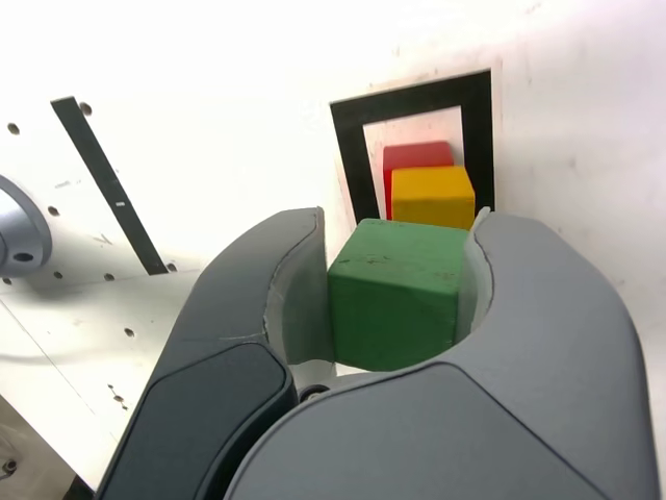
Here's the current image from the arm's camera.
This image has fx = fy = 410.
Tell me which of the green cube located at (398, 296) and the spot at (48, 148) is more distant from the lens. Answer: The spot at (48, 148)
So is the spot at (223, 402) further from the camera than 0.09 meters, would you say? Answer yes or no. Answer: No
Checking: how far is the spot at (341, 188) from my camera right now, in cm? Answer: ~28.7 centimeters
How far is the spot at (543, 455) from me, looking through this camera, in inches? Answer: ~2.0 inches
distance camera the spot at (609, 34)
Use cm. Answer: ~21.9 centimeters
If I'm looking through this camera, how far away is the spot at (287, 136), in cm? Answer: ~27.1 centimeters
